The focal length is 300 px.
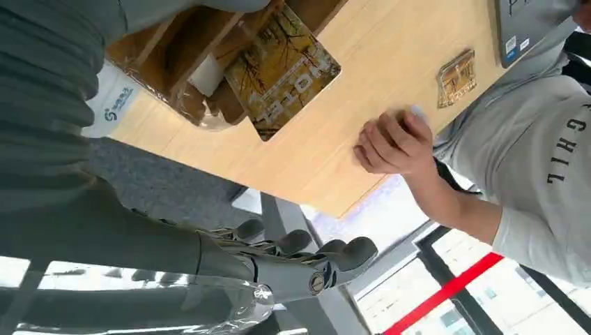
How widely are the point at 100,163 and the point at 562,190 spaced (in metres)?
1.426

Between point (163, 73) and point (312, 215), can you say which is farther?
point (312, 215)

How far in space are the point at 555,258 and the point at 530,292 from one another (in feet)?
9.016

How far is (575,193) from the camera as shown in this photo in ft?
2.069

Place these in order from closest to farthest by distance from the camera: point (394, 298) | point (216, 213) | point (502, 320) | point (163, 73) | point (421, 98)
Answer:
point (163, 73), point (421, 98), point (216, 213), point (502, 320), point (394, 298)

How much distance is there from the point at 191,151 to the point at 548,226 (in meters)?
0.747

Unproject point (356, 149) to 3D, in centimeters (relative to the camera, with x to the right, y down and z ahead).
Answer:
(9.7, -3.4, 48.2)

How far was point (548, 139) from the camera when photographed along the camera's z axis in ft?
2.269

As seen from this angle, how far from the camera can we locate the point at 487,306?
9.436 feet

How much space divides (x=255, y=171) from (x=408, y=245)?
10.616 feet

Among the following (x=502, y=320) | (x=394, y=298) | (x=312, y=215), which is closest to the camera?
(x=312, y=215)

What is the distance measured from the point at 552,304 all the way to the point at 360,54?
332.5cm

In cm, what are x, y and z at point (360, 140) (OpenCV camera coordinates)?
(10.1, -4.6, 47.3)

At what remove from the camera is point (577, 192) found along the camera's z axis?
62.9 cm

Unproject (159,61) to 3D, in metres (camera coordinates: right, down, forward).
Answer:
(-0.083, -0.066, 0.181)

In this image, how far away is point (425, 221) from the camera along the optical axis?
10.381 feet

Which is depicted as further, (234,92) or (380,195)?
(380,195)

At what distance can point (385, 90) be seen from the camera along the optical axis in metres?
0.419

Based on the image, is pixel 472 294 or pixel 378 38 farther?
pixel 472 294

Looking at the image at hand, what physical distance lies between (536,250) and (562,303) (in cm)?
263.5

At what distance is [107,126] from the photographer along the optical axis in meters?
0.263

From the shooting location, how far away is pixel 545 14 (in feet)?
1.431

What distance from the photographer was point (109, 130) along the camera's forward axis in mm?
267
